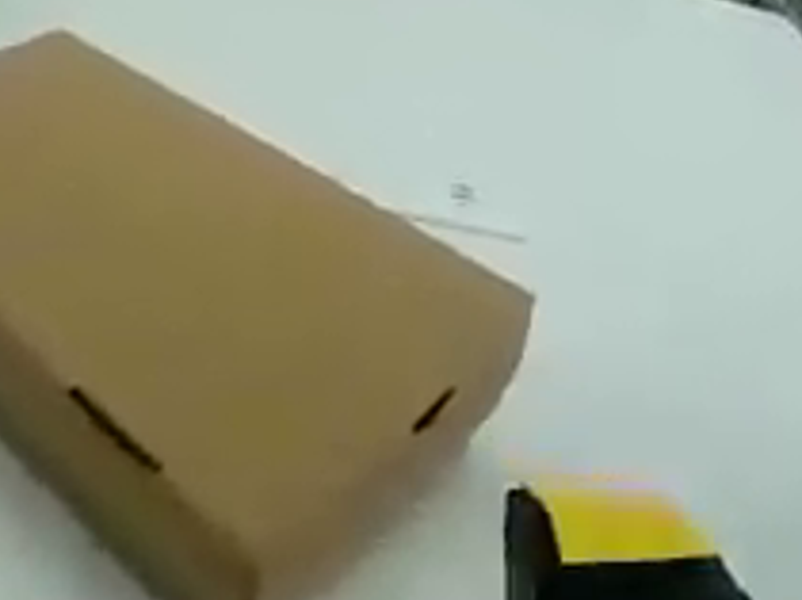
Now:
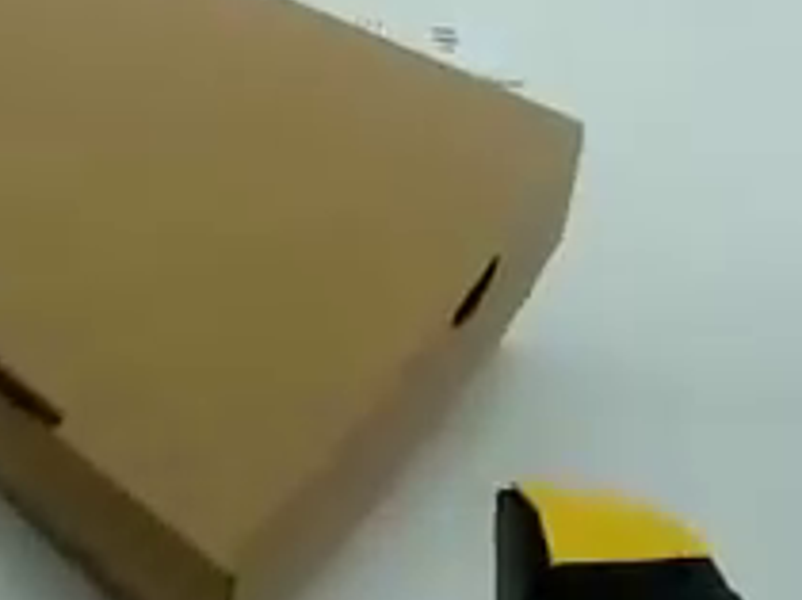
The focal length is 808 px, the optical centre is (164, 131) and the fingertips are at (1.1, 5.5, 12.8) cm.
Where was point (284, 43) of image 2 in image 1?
[309, 212]
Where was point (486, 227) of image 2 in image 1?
[447, 365]
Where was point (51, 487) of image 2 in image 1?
[99, 485]
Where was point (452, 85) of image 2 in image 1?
[433, 256]
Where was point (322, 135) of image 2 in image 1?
[340, 295]
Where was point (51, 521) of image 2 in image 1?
[97, 517]
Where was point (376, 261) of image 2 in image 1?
[361, 375]
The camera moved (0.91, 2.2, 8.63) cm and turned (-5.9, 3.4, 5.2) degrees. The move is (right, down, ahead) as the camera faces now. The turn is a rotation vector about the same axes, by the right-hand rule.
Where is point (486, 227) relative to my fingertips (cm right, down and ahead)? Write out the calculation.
In image 1: (447, 365)
Lens distortion: too large to triangulate
Estimated depth ≈ 16.5 cm
Right of the camera ≈ 7.0 cm
Down from the camera ≈ 2.1 cm
From the fingertips = (right, down, depth) - fingertips = (7.0, 2.1, 16.5) - (1.1, 5.5, 12.8) = (5.9, -3.4, 3.7) cm
If I closed now, would that point be between the fingertips? no
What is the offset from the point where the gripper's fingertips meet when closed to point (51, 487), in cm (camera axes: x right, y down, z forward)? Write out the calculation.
In image 1: (99, 485)
Lens distortion: too large to triangulate
Estimated depth ≈ 15.1 cm
Right of the camera ≈ -2.3 cm
Down from the camera ≈ 7.2 cm
From the fingertips = (right, down, depth) - fingertips = (-2.3, 7.2, 15.1) - (1.1, 5.5, 12.8) = (-3.4, 1.7, 2.3) cm
If I closed now, would that point be between the fingertips? no
